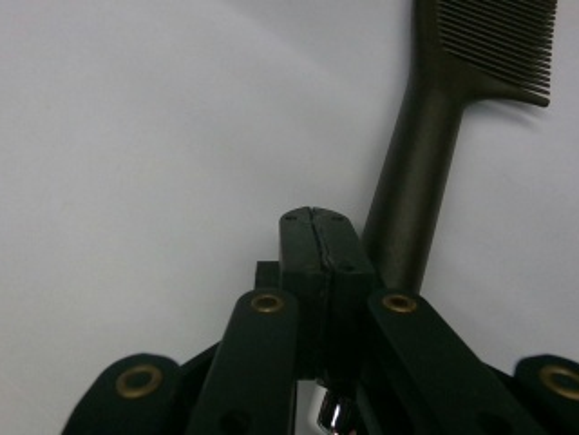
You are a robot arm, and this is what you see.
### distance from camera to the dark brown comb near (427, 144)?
11.9 centimetres.

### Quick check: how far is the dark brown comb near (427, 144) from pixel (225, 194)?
6.4 centimetres.

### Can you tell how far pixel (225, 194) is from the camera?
12.5 centimetres.

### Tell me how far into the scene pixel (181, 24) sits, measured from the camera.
14.1 centimetres.

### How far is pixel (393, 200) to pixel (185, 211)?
6.4 centimetres.

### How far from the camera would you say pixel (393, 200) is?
11.7 centimetres.

